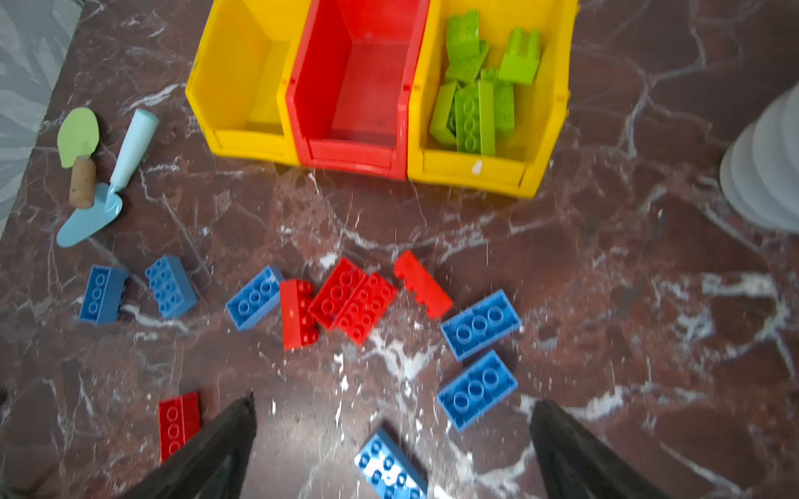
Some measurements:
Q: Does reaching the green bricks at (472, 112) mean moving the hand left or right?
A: right
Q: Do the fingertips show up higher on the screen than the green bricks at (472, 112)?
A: no
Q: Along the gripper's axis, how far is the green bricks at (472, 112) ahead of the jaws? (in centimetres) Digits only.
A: 23.2
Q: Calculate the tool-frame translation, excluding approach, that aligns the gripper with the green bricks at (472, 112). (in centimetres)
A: 7.7 right, 7.8 up
